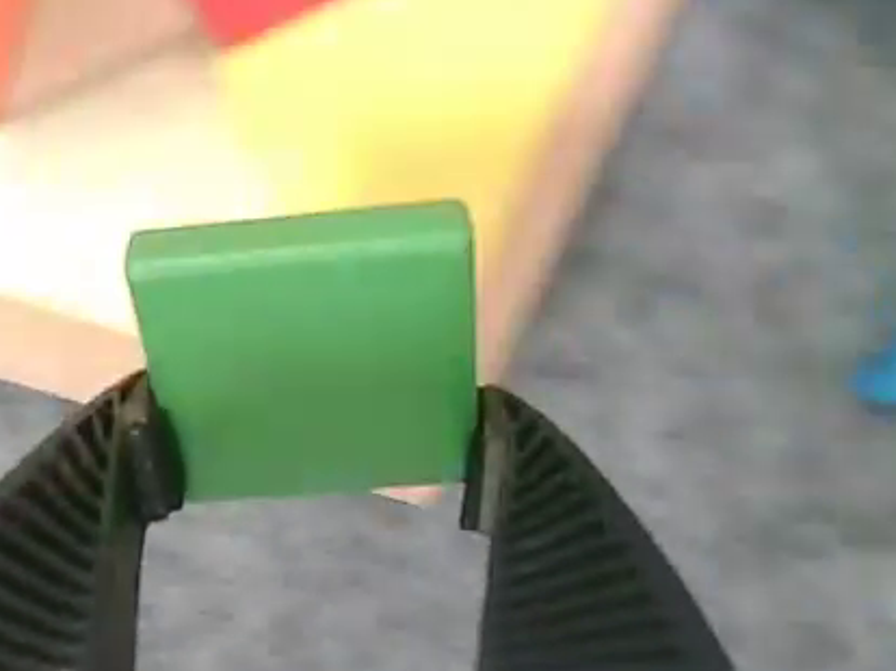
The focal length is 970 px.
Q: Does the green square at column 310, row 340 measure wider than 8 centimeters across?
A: Nope
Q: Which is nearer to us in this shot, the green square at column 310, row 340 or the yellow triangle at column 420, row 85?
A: The green square
